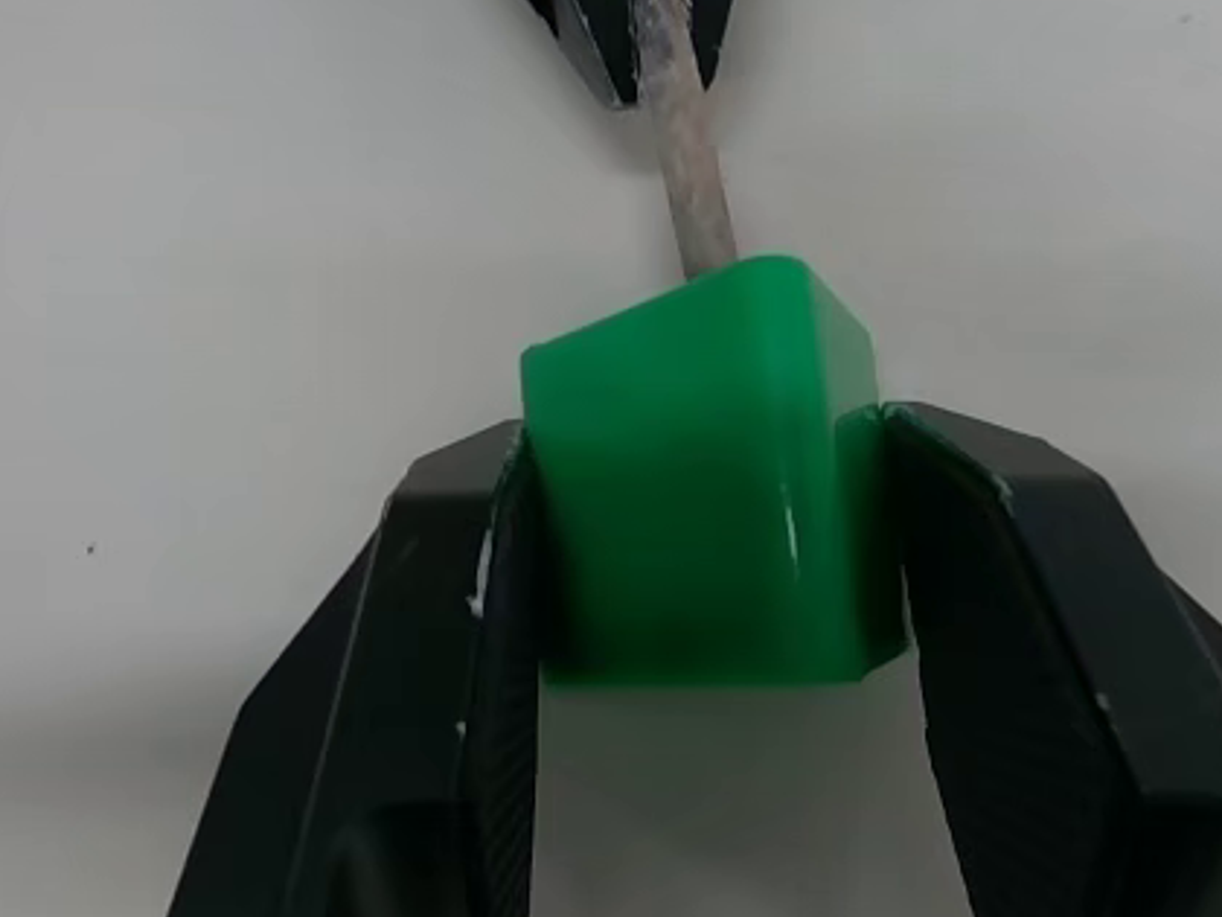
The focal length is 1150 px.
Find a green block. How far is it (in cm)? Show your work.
Location: (705, 467)
Opposite edges: (691, 281), (729, 686)
Size in the image = √((729 − 691)² + (686 − 281)²) = 407 px
True size ≈ 2.9 cm
Depth = focal length × true size / size in the image = 1150 × 2.9 / 407 = 8.2 cm
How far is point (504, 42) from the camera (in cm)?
11.0
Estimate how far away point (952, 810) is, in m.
0.077
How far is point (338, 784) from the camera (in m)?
0.059
